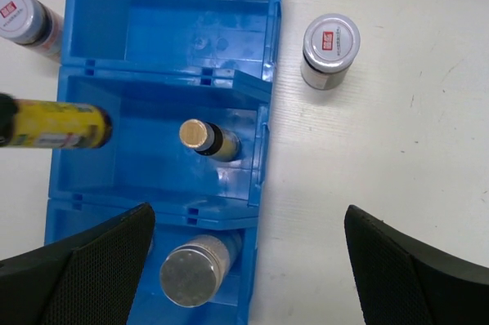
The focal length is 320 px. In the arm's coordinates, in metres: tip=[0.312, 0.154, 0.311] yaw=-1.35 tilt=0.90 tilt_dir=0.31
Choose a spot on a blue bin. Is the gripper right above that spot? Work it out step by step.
Blue bin: at (164, 50)
Spot straight below the gripper: (281, 189)
Gap right in the image ≈ -0.168 m
Gap up in the image ≈ 0.199 m
Image right, in the arm's axes = (cos(yaw), sin(yaw)) = (cos(-1.35), sin(-1.35)) = (0.219, -0.976)
Image up, in the arm's axes = (-sin(yaw), cos(yaw)) = (0.976, 0.219)
Move = gap right × image right + gap up × image up = -0.168 × (0.219, -0.976) + 0.199 × (0.976, 0.219) = (0.157, 0.208) m
Target = tip + move = (0.312, 0.154) + (0.157, 0.208) = (0.469, 0.362) m
Length of the move = √(0.157² + 0.208²) = 0.261 m
Lined up (within 0.02 m)? 0.261 ≥ 0.02, so no
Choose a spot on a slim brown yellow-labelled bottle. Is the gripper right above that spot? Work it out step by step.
Slim brown yellow-labelled bottle: at (31, 123)
Spot straight below the gripper: (281, 189)
Gap right in the image ≈ -0.176 m
Gap up in the image ≈ 0.055 m
Image right, in the arm's axes = (cos(yaw), sin(yaw)) = (cos(-1.35), sin(-1.35)) = (0.219, -0.976)
Image up, in the arm's axes = (-sin(yaw), cos(yaw)) = (0.976, 0.219)
Move = gap right × image right + gap up × image up = -0.176 × (0.219, -0.976) + 0.055 × (0.976, 0.219) = (0.015, 0.184) m
Target = tip + move = (0.312, 0.154) + (0.015, 0.184) = (0.327, 0.338) m
Length of the move = √(0.015² + 0.184²) = 0.185 m
Lined up (within 0.02 m)? 0.185 ≥ 0.02, so no
